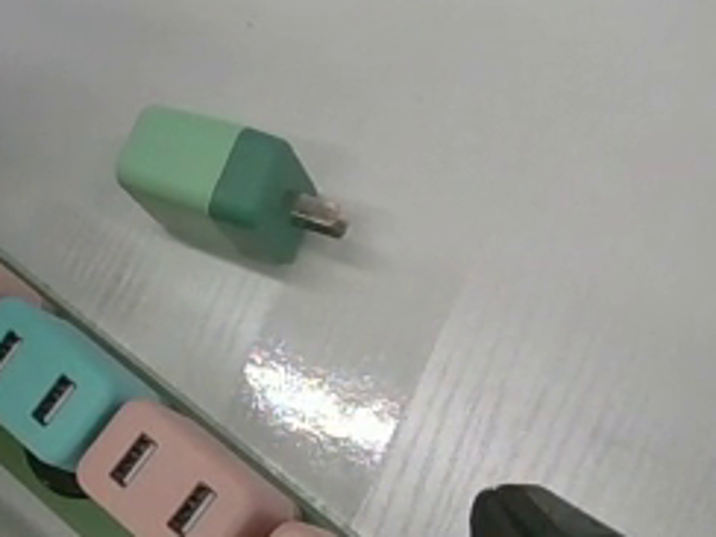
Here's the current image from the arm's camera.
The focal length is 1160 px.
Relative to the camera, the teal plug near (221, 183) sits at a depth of 30.7 centimetres.
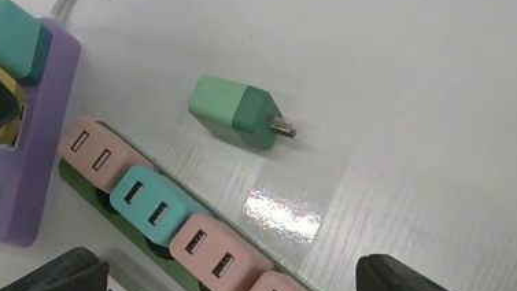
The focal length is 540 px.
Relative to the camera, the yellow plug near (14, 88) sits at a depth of 33.6 centimetres.
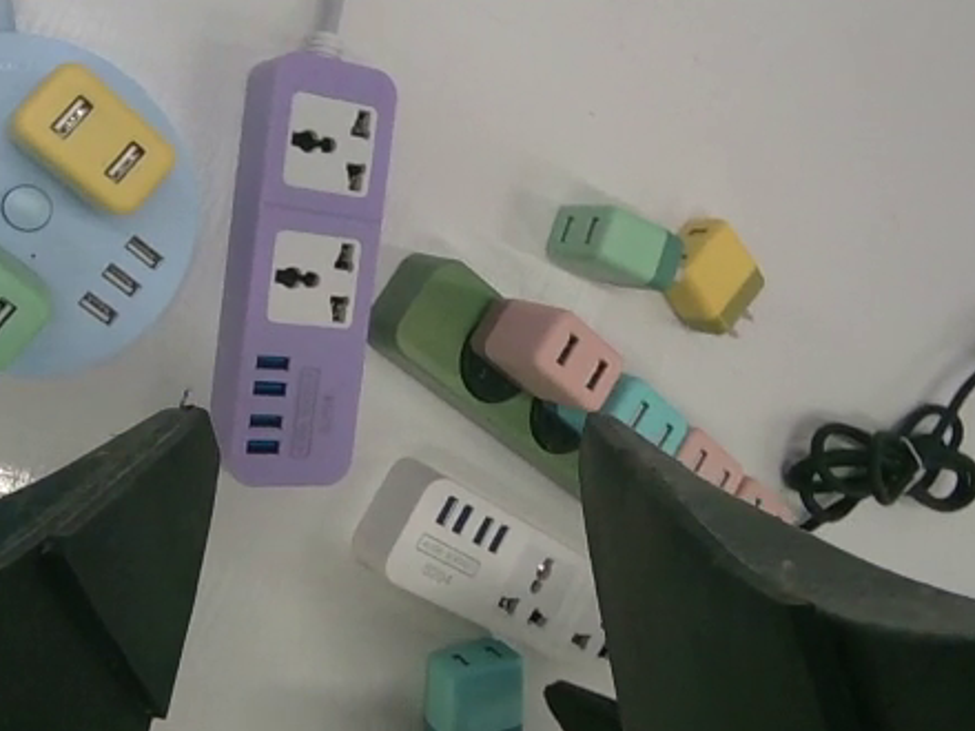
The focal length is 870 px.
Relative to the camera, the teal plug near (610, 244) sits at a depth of 37.0 centimetres.
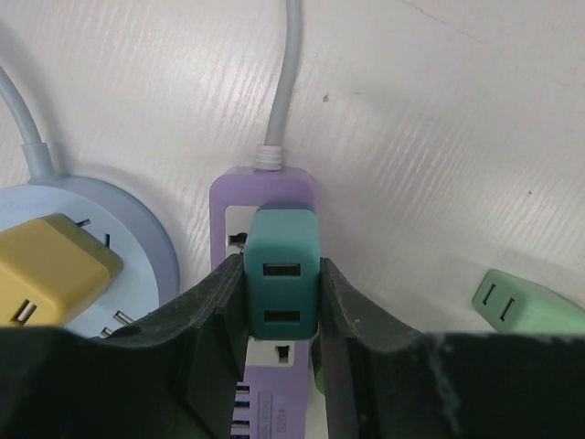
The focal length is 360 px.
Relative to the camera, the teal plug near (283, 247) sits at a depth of 12.2 centimetres.
